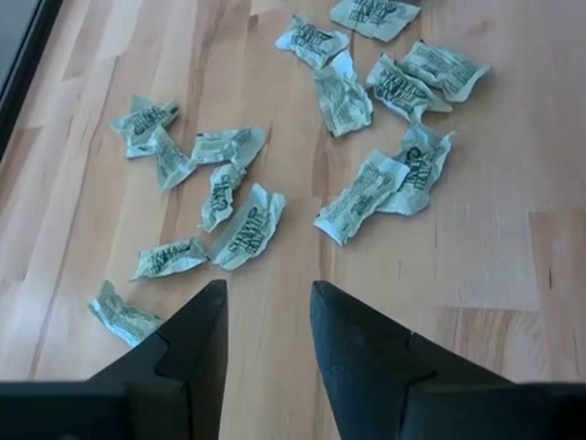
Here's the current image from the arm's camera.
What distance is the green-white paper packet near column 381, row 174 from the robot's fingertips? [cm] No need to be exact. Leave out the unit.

15

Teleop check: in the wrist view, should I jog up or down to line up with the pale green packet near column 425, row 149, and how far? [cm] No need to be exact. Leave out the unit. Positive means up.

2

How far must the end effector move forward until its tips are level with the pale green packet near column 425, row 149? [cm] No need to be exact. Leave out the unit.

13

